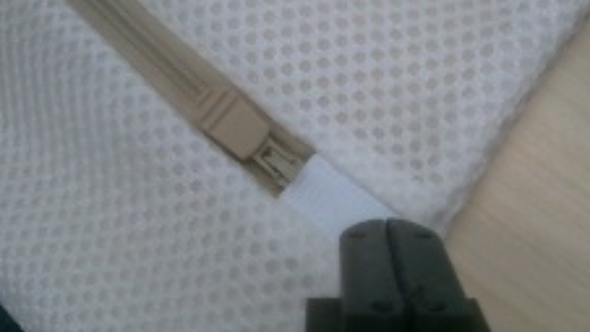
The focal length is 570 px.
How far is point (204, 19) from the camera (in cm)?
13.3
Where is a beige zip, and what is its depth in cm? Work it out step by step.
Pixel: (189, 82)
Edges: (126, 58), (158, 21)
Size in pixels = √((158 - 126)² + (58 - 21)²) = 49 px
Actual size ≈ 1.2 cm
Depth = focal length × actual size / size in pixels = 570 × 1.2 / 49 = 14.0 cm
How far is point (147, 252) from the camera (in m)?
0.13
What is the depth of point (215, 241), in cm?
12.4
